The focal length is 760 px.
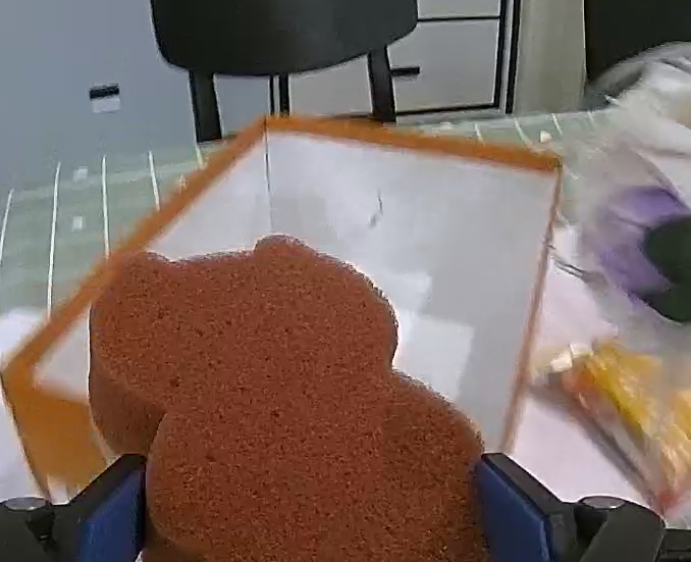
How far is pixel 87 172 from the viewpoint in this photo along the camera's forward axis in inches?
27.43

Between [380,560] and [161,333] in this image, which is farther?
[161,333]

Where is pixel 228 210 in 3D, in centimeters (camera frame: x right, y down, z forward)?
(-7.6, -4.6, 49.4)

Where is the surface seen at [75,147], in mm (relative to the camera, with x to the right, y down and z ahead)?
(-760, -379, 2043)

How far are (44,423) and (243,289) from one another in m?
0.188

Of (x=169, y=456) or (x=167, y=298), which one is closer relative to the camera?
(x=169, y=456)

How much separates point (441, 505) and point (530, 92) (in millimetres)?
2266

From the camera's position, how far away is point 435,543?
12.9 cm

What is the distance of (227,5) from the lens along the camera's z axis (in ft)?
3.333

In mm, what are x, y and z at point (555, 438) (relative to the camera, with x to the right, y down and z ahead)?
(121, 90, 420)

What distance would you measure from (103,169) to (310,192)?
266 millimetres

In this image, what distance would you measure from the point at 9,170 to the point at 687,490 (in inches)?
81.12

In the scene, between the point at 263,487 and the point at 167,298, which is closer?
the point at 263,487

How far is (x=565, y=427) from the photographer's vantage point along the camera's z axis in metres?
0.428

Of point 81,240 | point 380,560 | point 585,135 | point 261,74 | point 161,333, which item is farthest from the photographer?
point 261,74

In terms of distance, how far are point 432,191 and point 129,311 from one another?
0.370 meters

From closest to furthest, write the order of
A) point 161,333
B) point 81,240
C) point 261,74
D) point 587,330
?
point 161,333
point 587,330
point 81,240
point 261,74

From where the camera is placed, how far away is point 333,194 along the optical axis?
0.530m

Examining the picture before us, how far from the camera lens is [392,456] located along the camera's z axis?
13.8 cm

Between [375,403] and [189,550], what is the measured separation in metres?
0.045

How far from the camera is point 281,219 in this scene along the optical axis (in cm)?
55.4

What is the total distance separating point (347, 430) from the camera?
14.0cm

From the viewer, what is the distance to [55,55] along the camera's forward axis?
6.143 ft
